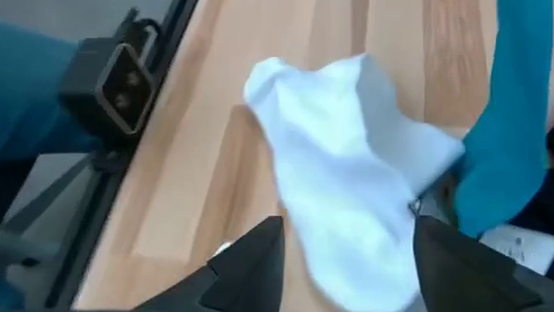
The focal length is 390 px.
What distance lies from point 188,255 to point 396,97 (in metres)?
0.17

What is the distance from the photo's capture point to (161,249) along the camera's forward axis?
0.727 ft

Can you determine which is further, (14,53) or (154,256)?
(14,53)

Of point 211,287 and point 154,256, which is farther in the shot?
point 154,256

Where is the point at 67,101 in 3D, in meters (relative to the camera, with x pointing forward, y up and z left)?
(0.223, 0.030, 0.115)

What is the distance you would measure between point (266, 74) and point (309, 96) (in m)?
0.04

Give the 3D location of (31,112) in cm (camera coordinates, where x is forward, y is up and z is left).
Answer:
(66.6, 7.1, 40.1)

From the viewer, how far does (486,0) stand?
0.30 m

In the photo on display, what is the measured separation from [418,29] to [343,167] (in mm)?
168

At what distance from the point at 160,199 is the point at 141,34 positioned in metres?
0.12

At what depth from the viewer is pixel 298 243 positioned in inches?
8.45

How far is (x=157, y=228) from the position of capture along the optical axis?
22.9 centimetres

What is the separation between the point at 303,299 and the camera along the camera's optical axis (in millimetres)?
199

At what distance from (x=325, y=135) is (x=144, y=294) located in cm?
12.9

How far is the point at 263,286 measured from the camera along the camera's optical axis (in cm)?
7.9

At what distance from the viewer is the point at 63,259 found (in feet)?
0.74

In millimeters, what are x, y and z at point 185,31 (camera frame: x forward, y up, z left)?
(318, 100, 72)

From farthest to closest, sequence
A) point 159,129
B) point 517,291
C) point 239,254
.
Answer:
point 159,129 > point 239,254 > point 517,291

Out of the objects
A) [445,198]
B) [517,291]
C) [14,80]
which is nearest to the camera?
[517,291]

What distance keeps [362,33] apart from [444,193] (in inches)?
5.83

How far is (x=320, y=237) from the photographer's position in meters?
0.20

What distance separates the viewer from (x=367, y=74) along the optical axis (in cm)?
23.5

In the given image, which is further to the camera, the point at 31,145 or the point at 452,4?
the point at 31,145
